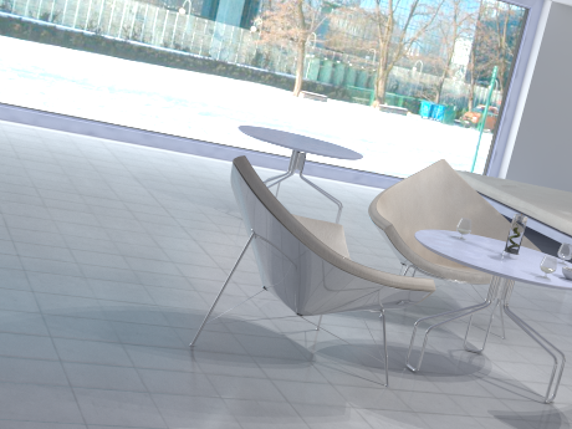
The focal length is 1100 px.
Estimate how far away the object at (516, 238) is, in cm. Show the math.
Edges: (521, 213), (509, 258)
Actual size: about 20.1 cm
Size in the image = sqrt((521 - 509)^2 + (258 - 213)^2) = 47 px
Distance from the camera = focal length * actual size / size in the image = 1100 * 20.1 / 47 = 470.4 cm
